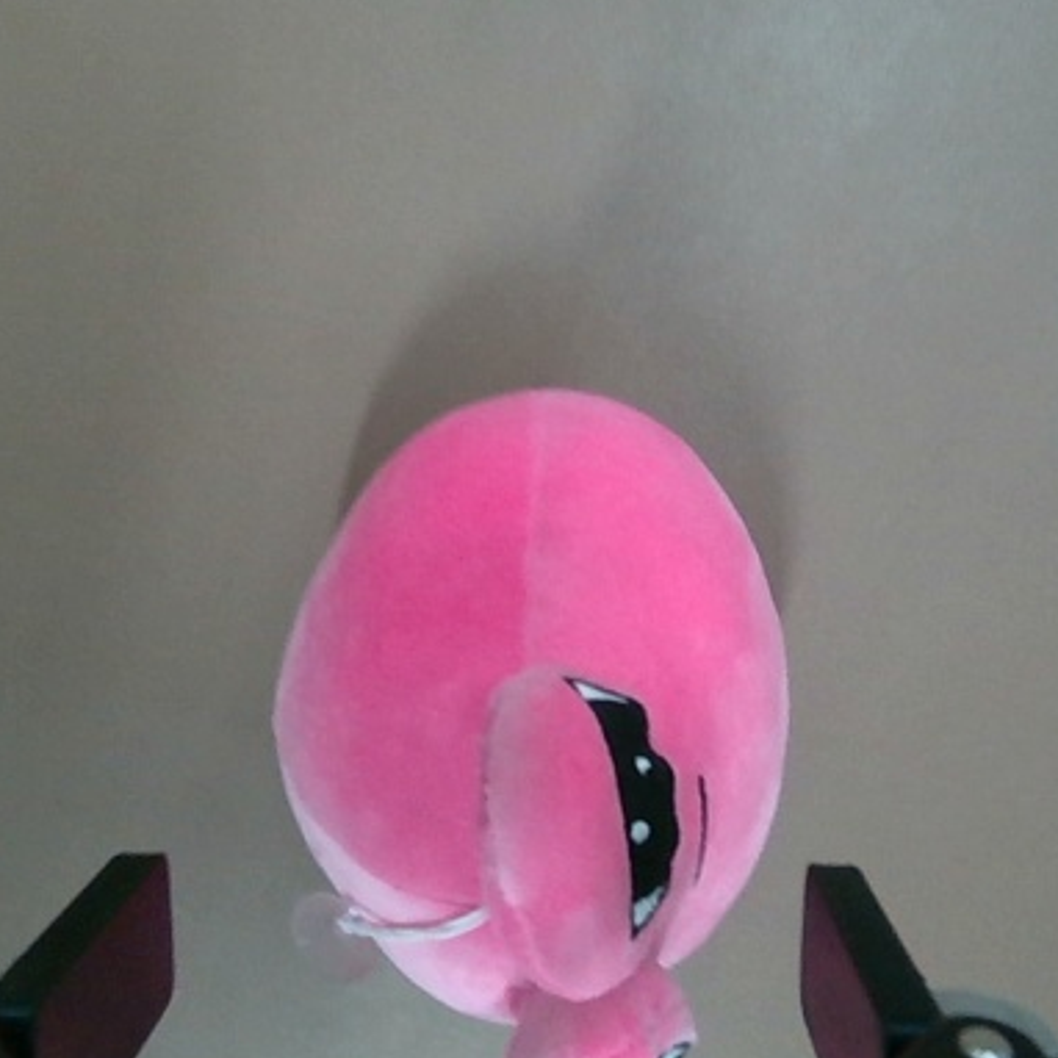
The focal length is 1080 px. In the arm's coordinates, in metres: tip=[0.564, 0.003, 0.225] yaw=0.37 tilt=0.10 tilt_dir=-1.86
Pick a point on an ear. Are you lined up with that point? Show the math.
Ear: pixel (552, 832)
Where the gripper would land: (512, 832)
Error right in the image ≈ 0.008 m
Error up in the image ≈ 0.000 m
Image right, in the arm's axes = (cos(yaw), sin(yaw)) = (cos(0.37), sin(0.37)) = (0.932, 0.362)
Image up, in the arm's axes = (-sin(yaw), cos(yaw)) = (-0.362, 0.932)
Move = error right · image right + error up · image up = 0.008 · (0.932, 0.362) + 0.000 · (-0.362, 0.932) = (0.007, 0.003) m
Target = tip + move = (0.564, 0.003) + (0.007, 0.003) = (0.571, 0.006) m
Length of the move = √(0.007² + 0.003²) = 0.008 m
Lined up (within 0.02 m)? 0.008 < 0.02, so yes
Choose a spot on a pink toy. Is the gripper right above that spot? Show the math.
Pink toy: pixel (533, 685)
Where the gripper would land: (512, 832)
Error right in the image ≈ 0.003 m
Error up in the image ≈ 0.020 m
Image right, in the arm's axes = (cos(yaw), sin(yaw)) = (cos(0.37), sin(0.37)) = (0.932, 0.362)
Image up, in the arm's axes = (-sin(yaw), cos(yaw)) = (-0.362, 0.932)
Move = error right · image right + error up · image up = 0.003 · (0.932, 0.362) + 0.020 · (-0.362, 0.932) = (-0.004, 0.020) m
Target = tip + move = (0.564, 0.003) + (-0.004, 0.020) = (0.560, 0.023) m
Length of the move = √((-0.004)² + 0.020²) = 0.02040 m
Lined up (within 0.02 m)? 0.02040 ≥ 0.02, so no
